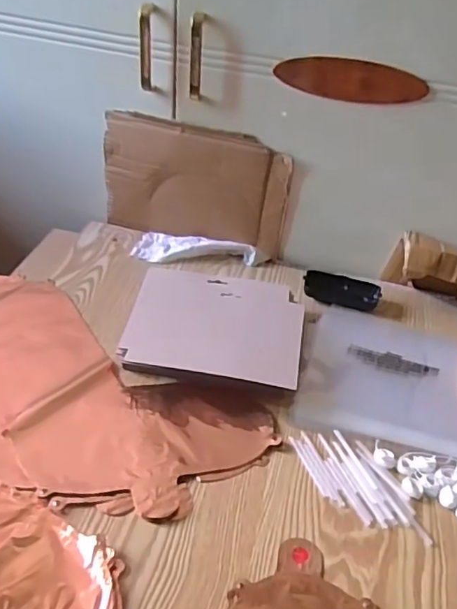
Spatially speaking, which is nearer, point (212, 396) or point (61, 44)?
point (212, 396)

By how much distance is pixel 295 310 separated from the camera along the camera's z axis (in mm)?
718

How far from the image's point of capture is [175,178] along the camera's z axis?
2.796 ft

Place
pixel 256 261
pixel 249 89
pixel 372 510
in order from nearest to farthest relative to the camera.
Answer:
1. pixel 372 510
2. pixel 249 89
3. pixel 256 261

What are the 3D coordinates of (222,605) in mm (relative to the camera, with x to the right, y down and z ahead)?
(-5, 248, 437)

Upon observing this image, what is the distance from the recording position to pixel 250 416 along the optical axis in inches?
23.97

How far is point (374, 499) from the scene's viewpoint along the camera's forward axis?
0.528 metres

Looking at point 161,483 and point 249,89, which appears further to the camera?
point 249,89

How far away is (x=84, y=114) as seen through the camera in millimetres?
1212

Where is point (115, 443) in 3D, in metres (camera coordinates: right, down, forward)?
(-0.116, 0.144, 0.566)

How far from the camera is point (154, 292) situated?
2.394ft

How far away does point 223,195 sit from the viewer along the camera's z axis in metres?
0.856

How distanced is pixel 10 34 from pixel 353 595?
1.079 meters

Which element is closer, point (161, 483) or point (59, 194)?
point (161, 483)

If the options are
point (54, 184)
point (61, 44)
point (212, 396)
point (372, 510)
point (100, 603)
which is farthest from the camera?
point (54, 184)

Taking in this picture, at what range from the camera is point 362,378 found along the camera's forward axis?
0.666 m

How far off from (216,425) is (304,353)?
6.70 inches

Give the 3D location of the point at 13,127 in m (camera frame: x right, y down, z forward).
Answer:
(-0.425, -0.348, 1.145)

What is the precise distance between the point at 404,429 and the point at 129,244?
509mm

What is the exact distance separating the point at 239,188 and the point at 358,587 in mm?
577

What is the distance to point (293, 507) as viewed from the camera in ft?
1.703

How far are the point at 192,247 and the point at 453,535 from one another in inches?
21.60

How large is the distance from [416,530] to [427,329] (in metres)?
0.344
